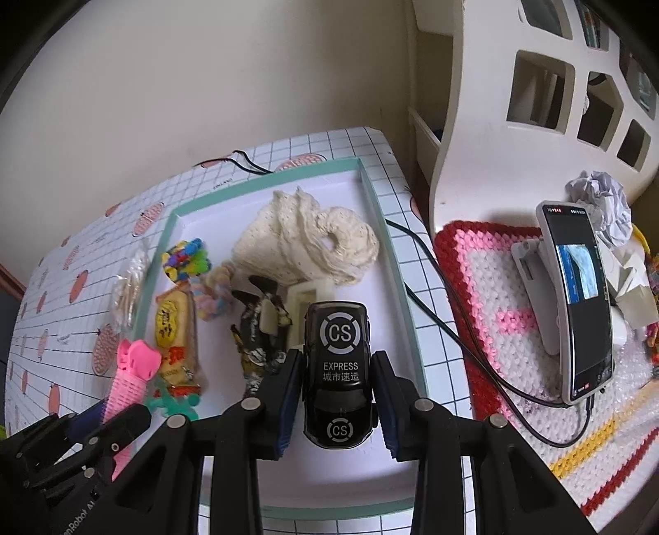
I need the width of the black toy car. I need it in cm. 2.8cm
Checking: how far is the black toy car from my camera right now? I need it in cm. 10.1cm
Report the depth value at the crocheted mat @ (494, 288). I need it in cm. 19.3cm
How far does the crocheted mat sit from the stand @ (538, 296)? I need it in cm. 4.9cm
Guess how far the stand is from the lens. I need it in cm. 17.7cm
